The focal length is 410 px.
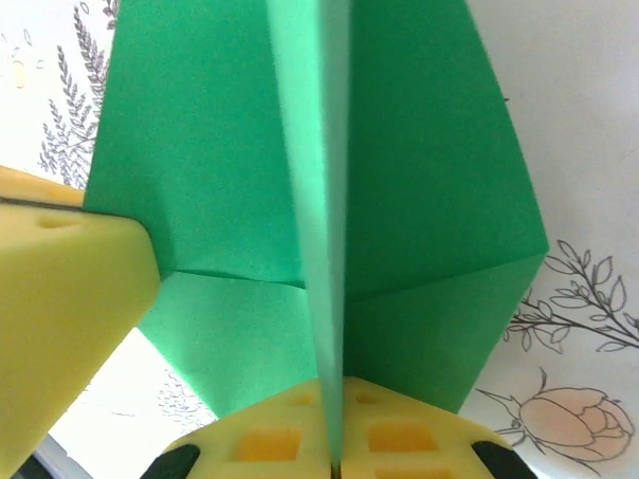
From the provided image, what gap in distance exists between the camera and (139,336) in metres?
0.16

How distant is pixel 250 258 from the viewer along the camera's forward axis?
0.265ft

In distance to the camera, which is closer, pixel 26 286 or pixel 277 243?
pixel 26 286

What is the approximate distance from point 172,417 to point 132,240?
11.8cm

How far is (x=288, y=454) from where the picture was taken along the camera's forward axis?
6.7cm

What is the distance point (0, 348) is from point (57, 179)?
0.481 ft

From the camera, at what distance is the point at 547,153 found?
0.240 feet

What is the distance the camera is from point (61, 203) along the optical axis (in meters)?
0.07

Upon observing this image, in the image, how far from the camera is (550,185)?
0.07 m

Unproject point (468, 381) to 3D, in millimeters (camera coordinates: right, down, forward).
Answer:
(31, 30, 85)

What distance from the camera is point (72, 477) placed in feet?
0.77

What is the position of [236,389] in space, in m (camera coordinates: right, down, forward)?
(-0.019, 0.035, 0.097)

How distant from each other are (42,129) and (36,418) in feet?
0.51

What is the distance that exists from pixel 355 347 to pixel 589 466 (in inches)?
2.05

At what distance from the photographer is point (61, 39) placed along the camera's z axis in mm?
150
